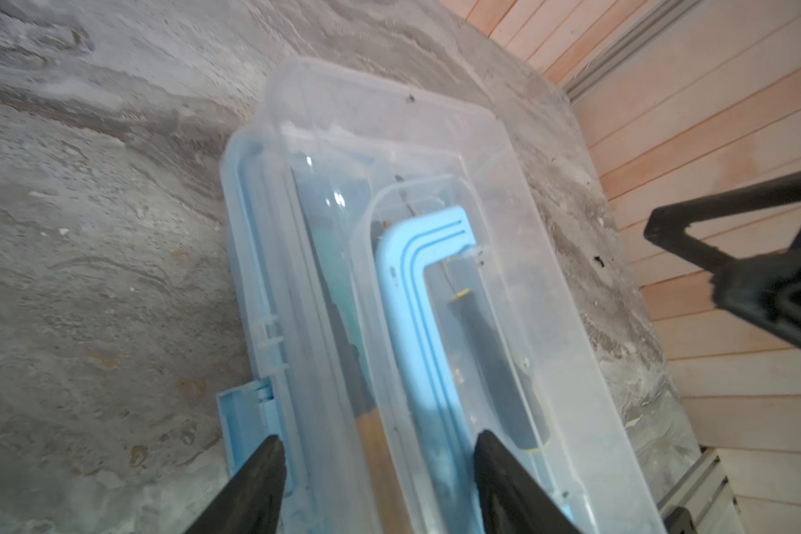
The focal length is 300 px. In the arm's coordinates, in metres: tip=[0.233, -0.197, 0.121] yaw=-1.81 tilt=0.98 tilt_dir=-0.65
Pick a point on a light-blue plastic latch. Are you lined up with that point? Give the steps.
Light-blue plastic latch: at (424, 240)
Going straight down, the gripper lands at: (280, 435)
Offset right in the image ≈ 0.014 m
Offset up in the image ≈ 0.068 m
Image right, in the arm's axes = (cos(yaw), sin(yaw)) = (cos(-1.81), sin(-1.81)) = (-0.237, -0.972)
Image up, in the arm's axes = (-sin(yaw), cos(yaw)) = (0.972, -0.237)
Move = offset right * image right + offset up * image up = 0.014 * (-0.237, -0.972) + 0.068 * (0.972, -0.237) = (0.063, -0.030) m
Goal = tip + move = (0.233, -0.197) + (0.063, -0.030) = (0.296, -0.227) m
Distance to move = sqrt(0.063^2 + (-0.030)^2) = 0.070 m
Lined up (within 0.02 m)? 0.070 >= 0.02, so no
